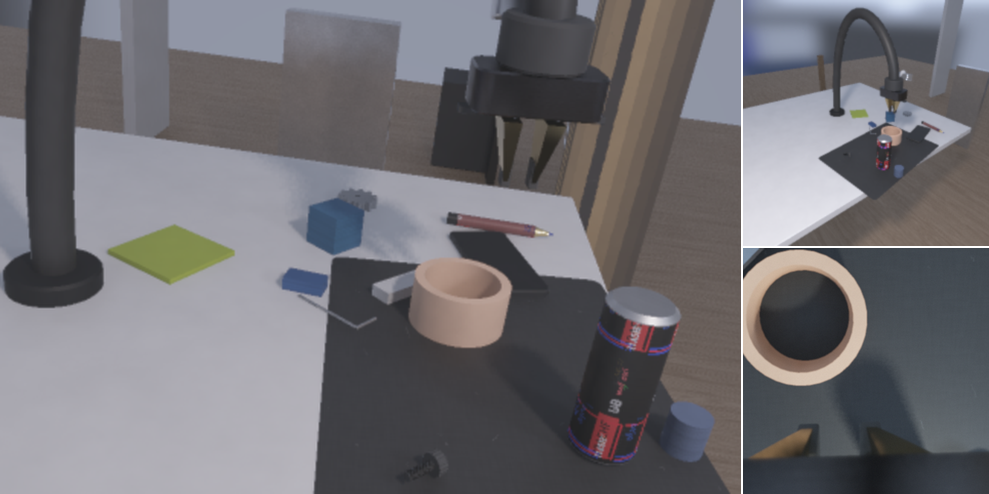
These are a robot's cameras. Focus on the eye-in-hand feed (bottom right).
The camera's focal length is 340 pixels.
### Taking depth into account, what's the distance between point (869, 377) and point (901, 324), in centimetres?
5.3

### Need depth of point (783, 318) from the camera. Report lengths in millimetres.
283

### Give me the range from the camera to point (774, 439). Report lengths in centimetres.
30.5

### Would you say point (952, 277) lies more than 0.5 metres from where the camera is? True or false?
false

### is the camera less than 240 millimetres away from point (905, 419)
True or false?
false

